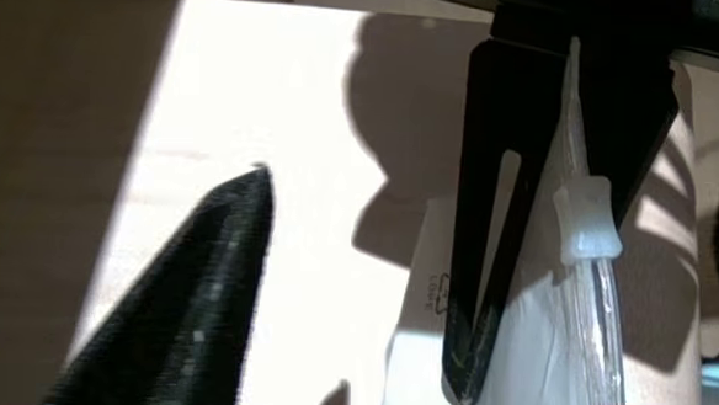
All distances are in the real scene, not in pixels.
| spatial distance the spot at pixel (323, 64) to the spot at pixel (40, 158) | 10.9 cm |
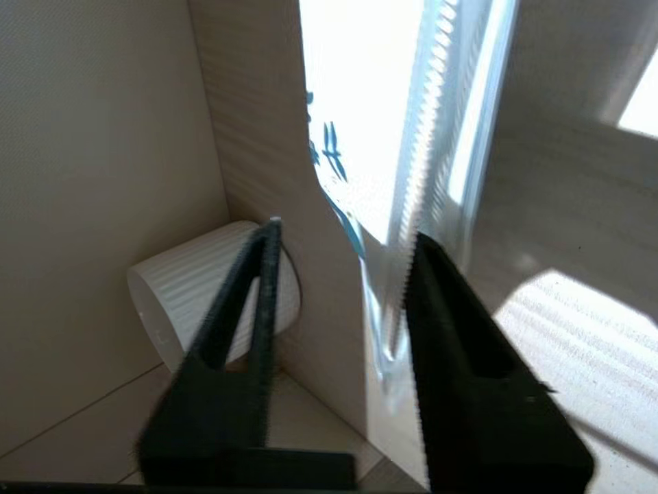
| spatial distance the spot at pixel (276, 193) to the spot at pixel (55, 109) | 14.3 cm |
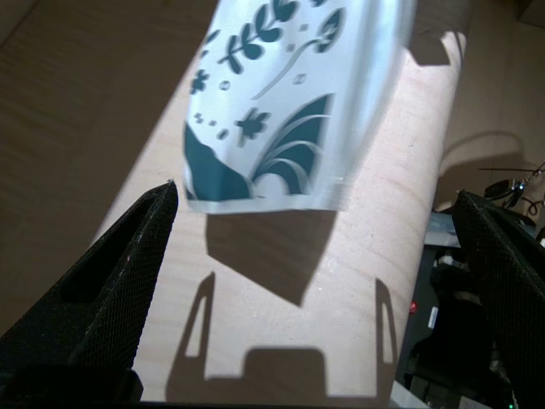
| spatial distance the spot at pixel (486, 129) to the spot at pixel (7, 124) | 121.3 cm |
